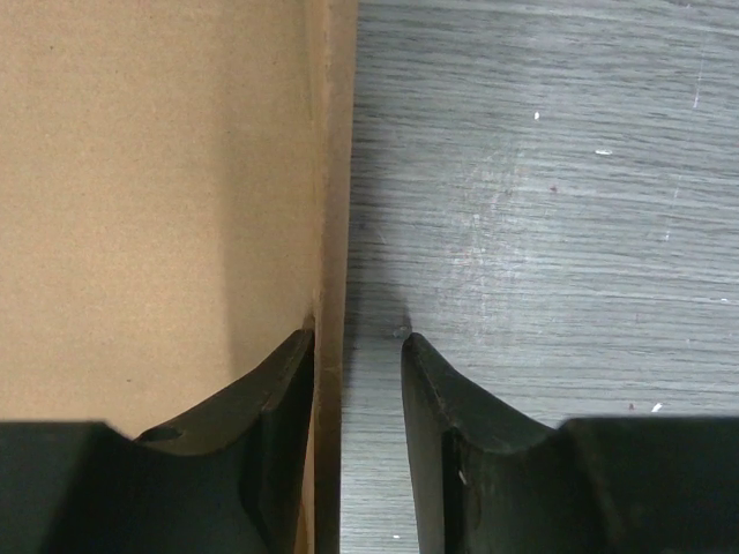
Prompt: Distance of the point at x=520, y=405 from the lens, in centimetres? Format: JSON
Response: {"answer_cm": 16.6}

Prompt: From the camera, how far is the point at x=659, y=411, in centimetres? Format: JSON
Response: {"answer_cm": 16.9}

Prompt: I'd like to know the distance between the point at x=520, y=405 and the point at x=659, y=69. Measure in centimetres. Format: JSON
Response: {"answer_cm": 10.6}

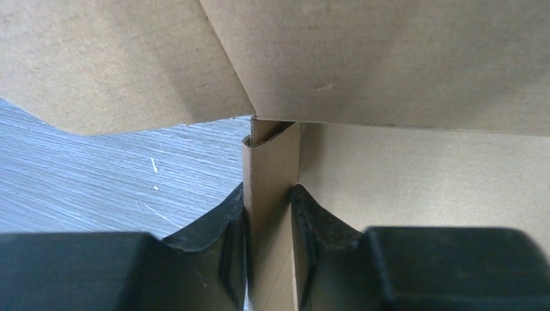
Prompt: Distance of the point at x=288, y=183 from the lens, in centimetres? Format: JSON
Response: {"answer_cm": 13.6}

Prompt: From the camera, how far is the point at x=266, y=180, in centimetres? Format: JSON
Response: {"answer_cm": 10.9}

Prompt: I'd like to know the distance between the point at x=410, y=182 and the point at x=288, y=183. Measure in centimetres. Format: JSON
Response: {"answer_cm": 6.5}

